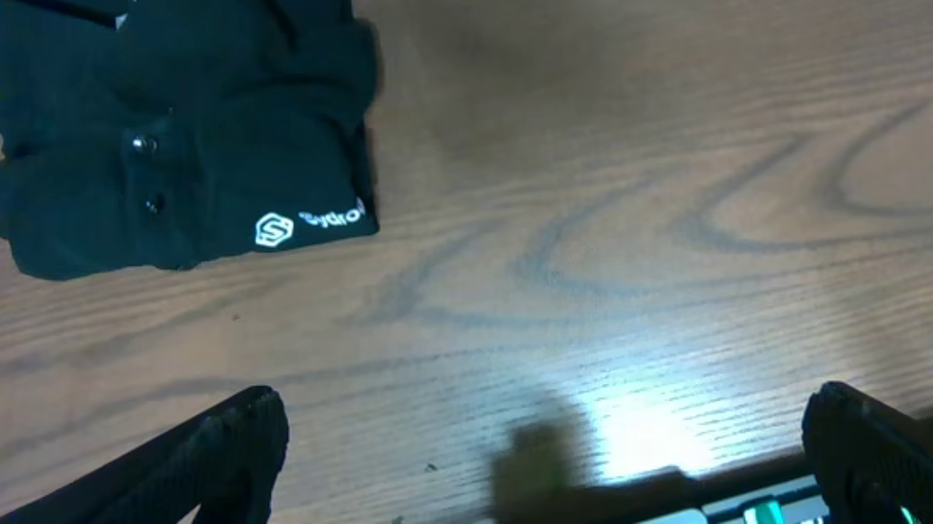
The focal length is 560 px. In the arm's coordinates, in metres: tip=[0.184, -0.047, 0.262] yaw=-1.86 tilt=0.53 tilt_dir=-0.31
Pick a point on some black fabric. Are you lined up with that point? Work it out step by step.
Black fabric: pixel (181, 108)
Going straight down, the gripper lands at: (541, 299)
Error right in the picture ≈ -0.214 m
Error up in the picture ≈ 0.114 m
Picture right, in the arm's axes = (cos(yaw), sin(yaw)) = (cos(-1.86), sin(-1.86)) = (-0.285, -0.958)
Picture up, in the arm's axes = (-sin(yaw), cos(yaw)) = (0.958, -0.285)
Move = error right * picture right + error up * picture up = -0.214 * (-0.285, -0.958) + 0.114 * (0.958, -0.285) = (0.170, 0.173) m
Goal = tip + move = (0.184, -0.047) + (0.170, 0.173) = (0.354, 0.126) m
Length of the move = sqrt(0.170^2 + 0.173^2) = 0.243 m
Lined up (within 0.02 m)? 0.243 >= 0.02, so no
